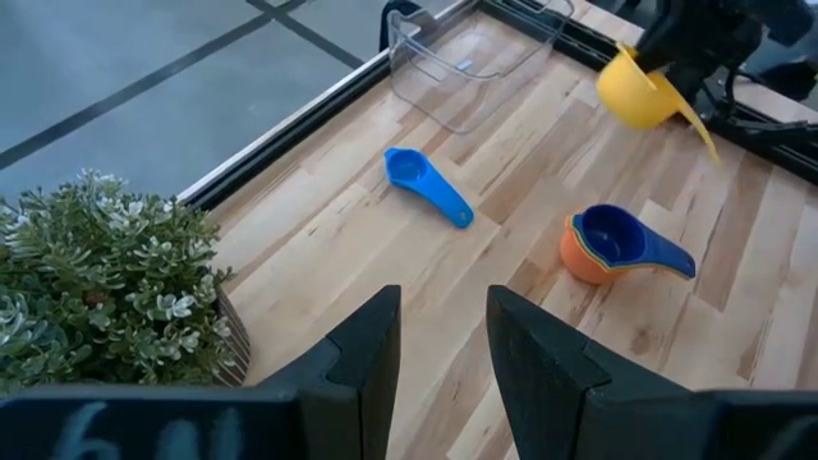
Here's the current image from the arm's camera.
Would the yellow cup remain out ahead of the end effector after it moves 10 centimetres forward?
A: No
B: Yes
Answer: B
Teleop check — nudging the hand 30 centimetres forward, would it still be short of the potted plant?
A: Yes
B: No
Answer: B
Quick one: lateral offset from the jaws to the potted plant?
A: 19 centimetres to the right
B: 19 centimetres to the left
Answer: B
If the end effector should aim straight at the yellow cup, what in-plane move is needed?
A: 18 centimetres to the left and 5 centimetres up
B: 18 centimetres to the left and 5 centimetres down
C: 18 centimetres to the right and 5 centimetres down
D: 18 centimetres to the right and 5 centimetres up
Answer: D
